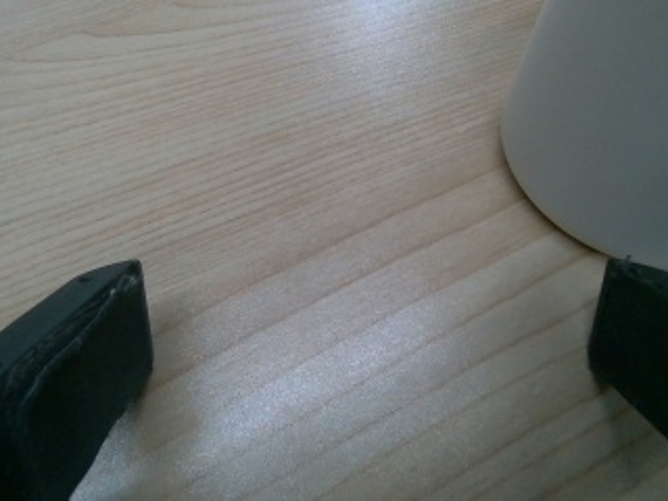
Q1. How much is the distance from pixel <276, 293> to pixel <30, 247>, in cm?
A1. 6.2

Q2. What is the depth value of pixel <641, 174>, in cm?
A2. 9.0

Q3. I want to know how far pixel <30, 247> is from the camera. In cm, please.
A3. 10.7

